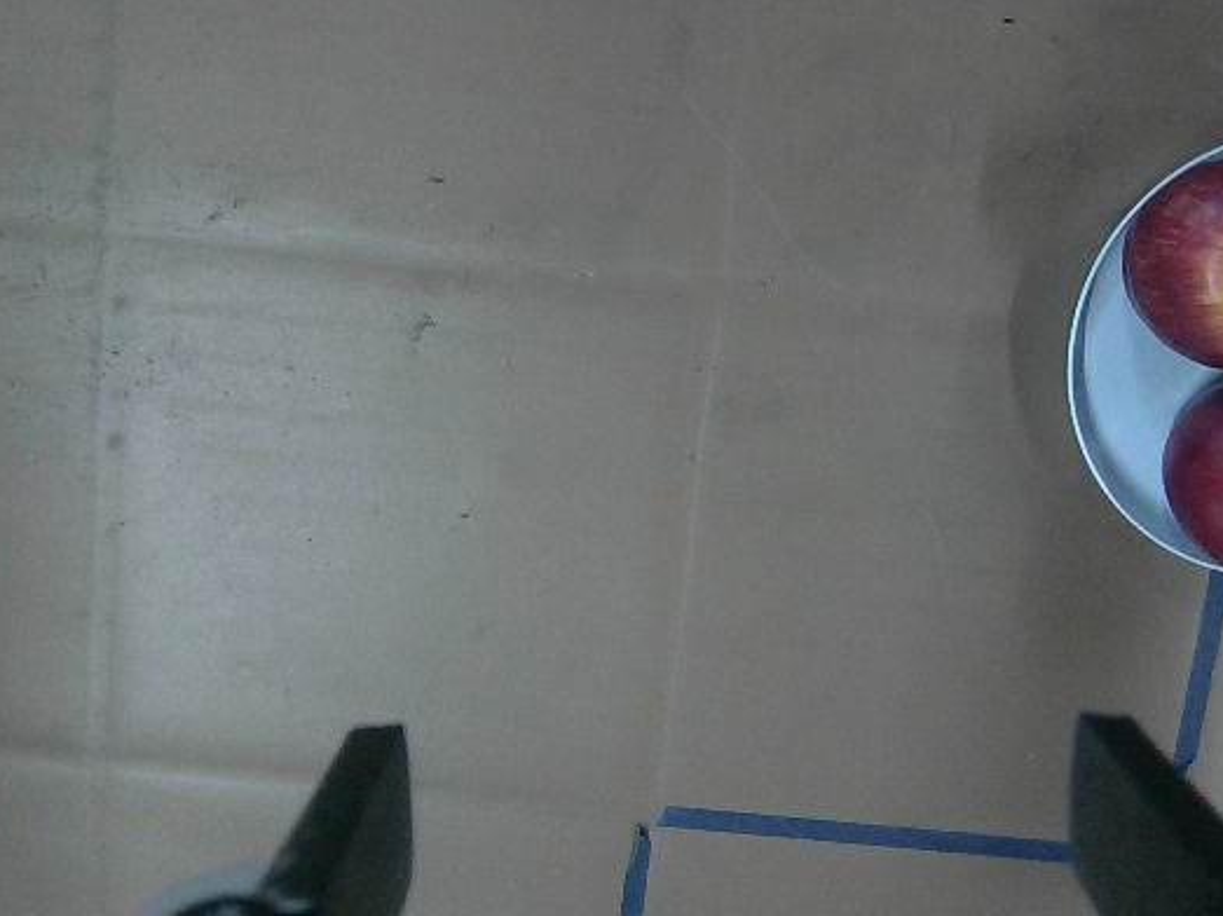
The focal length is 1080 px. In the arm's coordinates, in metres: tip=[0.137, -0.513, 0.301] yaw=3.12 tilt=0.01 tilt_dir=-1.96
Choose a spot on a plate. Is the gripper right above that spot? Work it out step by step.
Plate: at (1130, 383)
Going straight down, the gripper lands at: (682, 431)
Gap right in the picture ≈ 0.189 m
Gap up in the picture ≈ 0.018 m
Picture right, in the arm's axes = (cos(yaw), sin(yaw)) = (cos(3.12), sin(3.12)) = (-1.000, 0.022)
Picture up, in the arm's axes = (-sin(yaw), cos(yaw)) = (-0.022, -1.000)
Move = gap right × picture right + gap up × picture up = 0.189 × (-1.000, 0.022) + 0.018 × (-0.022, -1.000) = (-0.189, -0.014) m
Target = tip + move = (0.137, -0.513) + (-0.189, -0.014) = (-0.052, -0.527) m
Length of the move = √((-0.189)² + (-0.014)²) = 0.190 m
Lined up (within 0.02 m)? 0.190 ≥ 0.02, so no
